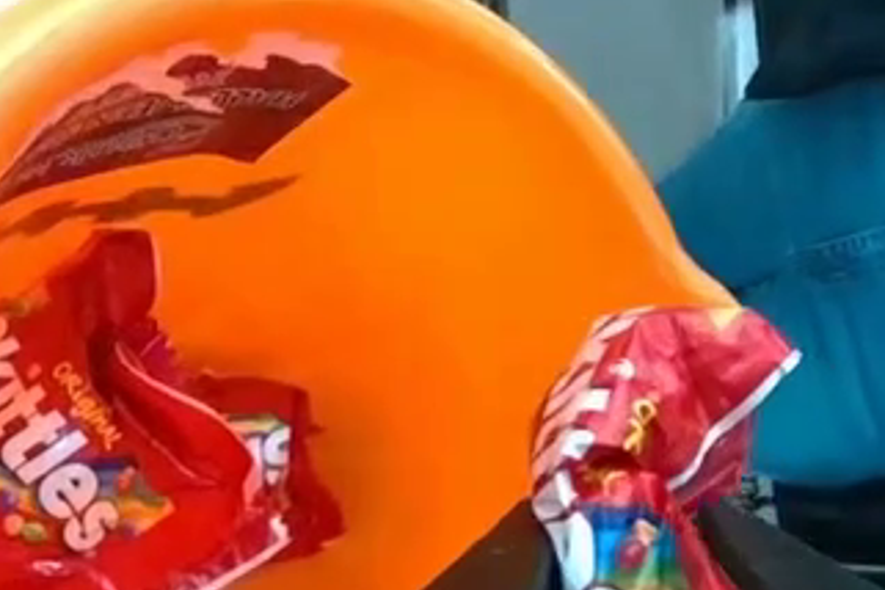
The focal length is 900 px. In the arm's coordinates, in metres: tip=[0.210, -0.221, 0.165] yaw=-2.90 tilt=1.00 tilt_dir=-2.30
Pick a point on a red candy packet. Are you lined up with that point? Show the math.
Red candy packet: pixel (632, 527)
Going straight down, the gripper lands at: (132, 530)
Offset right in the image ≈ -0.014 m, ignoring height (the point only appears right of the landing spot because of the viewpoint)
Offset up in the image ≈ 0.001 m
Image right, in the arm's axes = (cos(yaw), sin(yaw)) = (cos(-2.90), sin(-2.90)) = (-0.971, -0.239)
Image up, in the arm's axes = (-sin(yaw), cos(yaw)) = (0.239, -0.971)
Move = offset right × image right + offset up × image up = -0.014 × (-0.971, -0.239) + 0.001 × (0.239, -0.971) = (0.014, 0.002) m
Goal = tip + move = (0.210, -0.221) + (0.014, 0.002) = (0.224, -0.219) m
Length of the move = √(0.014² + 0.002²) = 0.014 m
Lined up (within 0.02 m)? 0.014 < 0.02, so yes
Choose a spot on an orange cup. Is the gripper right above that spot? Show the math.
Orange cup: pixel (406, 183)
Going straight down, the gripper lands at: (132, 530)
Offset right in the image ≈ 0.021 m
Offset up in the image ≈ 0.068 m
Image right, in the arm's axes = (cos(yaw), sin(yaw)) = (cos(-2.90), sin(-2.90)) = (-0.971, -0.239)
Image up, in the arm's axes = (-sin(yaw), cos(yaw)) = (0.239, -0.971)
Move = offset right × image right + offset up × image up = 0.021 × (-0.971, -0.239) + 0.068 × (0.239, -0.971) = (-0.004, -0.071) m
Goal = tip + move = (0.210, -0.221) + (-0.004, -0.071) = (0.206, -0.292) m
Length of the move = √((-0.004)² + (-0.071)²) = 0.071 m
Lined up (within 0.02 m)? 0.071 ≥ 0.02, so no
